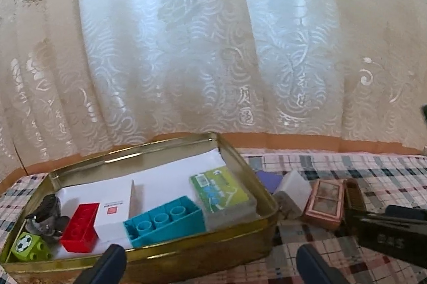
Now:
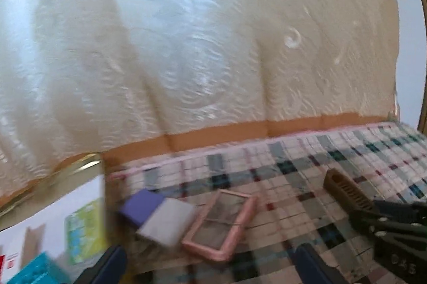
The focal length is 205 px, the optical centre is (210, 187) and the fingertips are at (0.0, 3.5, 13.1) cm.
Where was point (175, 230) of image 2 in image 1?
[303, 199]
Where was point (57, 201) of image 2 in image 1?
[163, 165]
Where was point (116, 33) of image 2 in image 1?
[250, 40]
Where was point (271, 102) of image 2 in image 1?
[345, 124]
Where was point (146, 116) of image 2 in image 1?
[259, 113]
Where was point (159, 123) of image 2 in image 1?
[264, 122]
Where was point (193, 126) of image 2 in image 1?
[288, 130]
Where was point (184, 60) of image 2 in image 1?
[296, 78]
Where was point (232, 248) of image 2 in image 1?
[341, 215]
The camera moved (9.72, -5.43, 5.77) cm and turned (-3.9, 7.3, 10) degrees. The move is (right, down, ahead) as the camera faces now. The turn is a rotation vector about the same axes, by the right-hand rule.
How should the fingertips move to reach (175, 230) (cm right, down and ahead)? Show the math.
Match in image 1: (303, 199)
Lens distortion: too large to triangulate
Depth by eye ≈ 16.7 cm
Right of the camera = (x - centre x) * depth / focal length = (175 - 210) * 16.7 / 205 = -2.9 cm
Down from the camera = (y - centre y) * depth / focal length = (230 - 187) * 16.7 / 205 = 3.5 cm
Offset = (right, down, depth) - fingertips = (-2.9, 3.5, 16.7) - (0.0, 3.5, 13.1) = (-2.9, 0.0, 3.6) cm
Between the fingers? no
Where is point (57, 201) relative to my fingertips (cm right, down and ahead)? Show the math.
Match in image 1: (163, 165)
Lens distortion: too large to triangulate
Depth by eye ≈ 24.2 cm
Right of the camera ≈ -22.7 cm
Down from the camera ≈ 2.1 cm
Offset = (right, down, depth) - fingertips = (-22.7, 2.1, 24.2) - (0.0, 3.5, 13.1) = (-22.7, -1.4, 11.1) cm
Between the fingers? no
